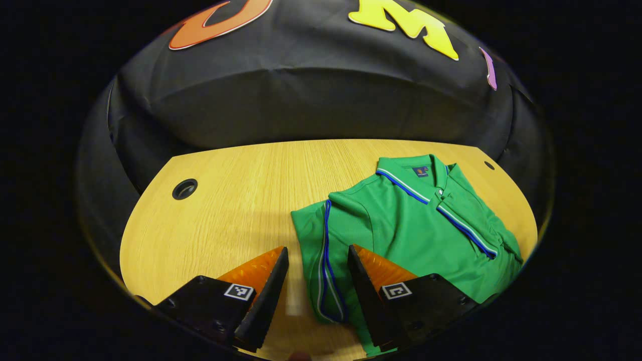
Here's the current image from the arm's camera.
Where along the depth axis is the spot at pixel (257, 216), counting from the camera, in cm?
The camera is 17.3 centimetres from the spot at pixel (257, 216).
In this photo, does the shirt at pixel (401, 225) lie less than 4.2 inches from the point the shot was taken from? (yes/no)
no
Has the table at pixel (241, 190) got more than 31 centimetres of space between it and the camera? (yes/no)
no
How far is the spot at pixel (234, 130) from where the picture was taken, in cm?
29.0 centimetres from the camera.
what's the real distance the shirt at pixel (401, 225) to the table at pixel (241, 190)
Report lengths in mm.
Somewhere around 214 millimetres.
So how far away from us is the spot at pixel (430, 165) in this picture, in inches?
About 10.4 inches from the camera.
